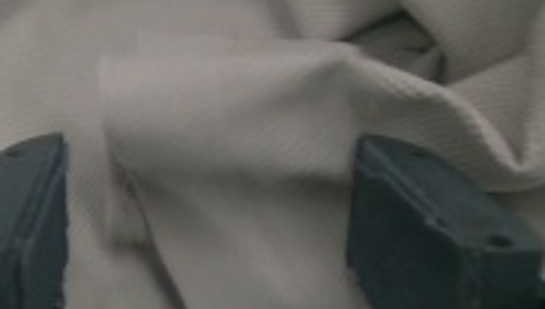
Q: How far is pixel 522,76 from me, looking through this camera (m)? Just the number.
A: 0.107
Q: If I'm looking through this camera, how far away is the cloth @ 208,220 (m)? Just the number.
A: 0.099
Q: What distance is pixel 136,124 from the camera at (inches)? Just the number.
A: 3.8
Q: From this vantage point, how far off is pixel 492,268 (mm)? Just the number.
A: 72
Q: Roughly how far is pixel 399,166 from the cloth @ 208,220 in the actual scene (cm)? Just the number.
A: 2.9
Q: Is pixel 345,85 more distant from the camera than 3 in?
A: yes
